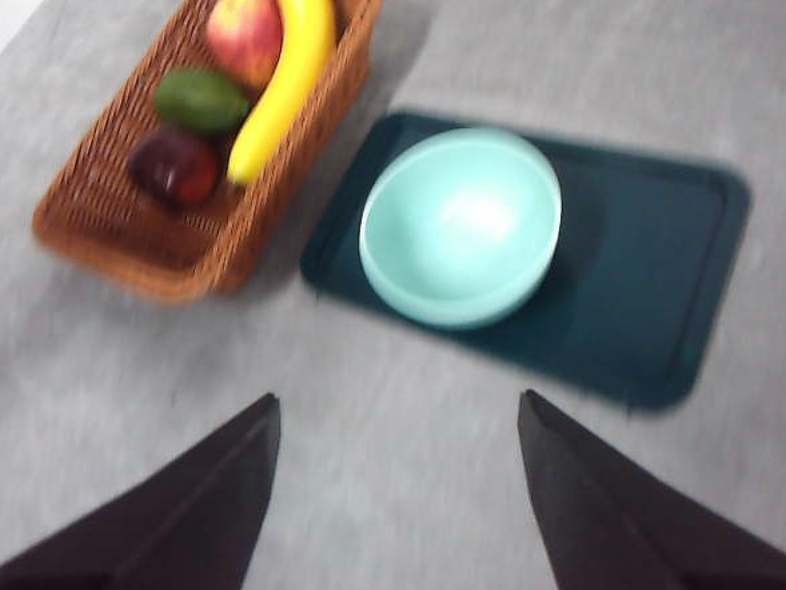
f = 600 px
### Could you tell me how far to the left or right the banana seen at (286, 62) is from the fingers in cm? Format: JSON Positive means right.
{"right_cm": -8.6}

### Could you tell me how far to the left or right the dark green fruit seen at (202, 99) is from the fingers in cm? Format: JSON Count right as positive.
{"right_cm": -15.3}

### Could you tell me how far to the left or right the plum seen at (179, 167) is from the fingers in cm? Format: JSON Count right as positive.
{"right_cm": -16.4}

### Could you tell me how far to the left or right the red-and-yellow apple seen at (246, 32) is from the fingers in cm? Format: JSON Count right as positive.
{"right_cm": -11.9}

